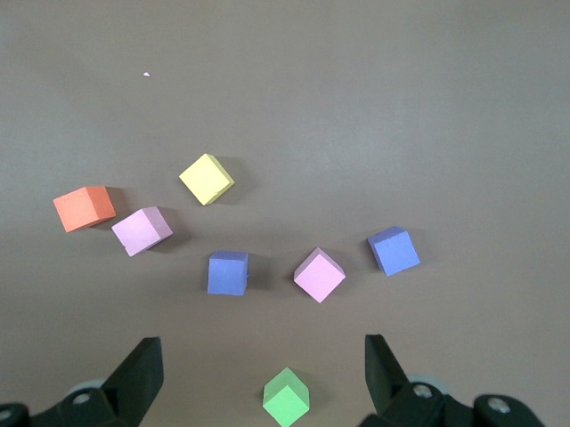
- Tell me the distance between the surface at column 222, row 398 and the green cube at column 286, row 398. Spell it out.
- One hundred fifty-one millimetres
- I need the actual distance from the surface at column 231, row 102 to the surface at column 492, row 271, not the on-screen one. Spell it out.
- Five hundred fifty-seven millimetres
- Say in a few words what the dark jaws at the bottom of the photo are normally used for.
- Gripping and picking up objects
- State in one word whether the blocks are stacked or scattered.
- Scattered
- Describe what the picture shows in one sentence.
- Several colourful blocks lie spread out on a plain grey surface, with two dark gripper fingers visible at the bottom edge.
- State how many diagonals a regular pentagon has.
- A regular pentagon has five diagonals.
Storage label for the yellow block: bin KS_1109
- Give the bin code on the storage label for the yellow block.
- KS_1109
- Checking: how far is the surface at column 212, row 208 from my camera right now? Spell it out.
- Six hundred twenty-seven millimetres
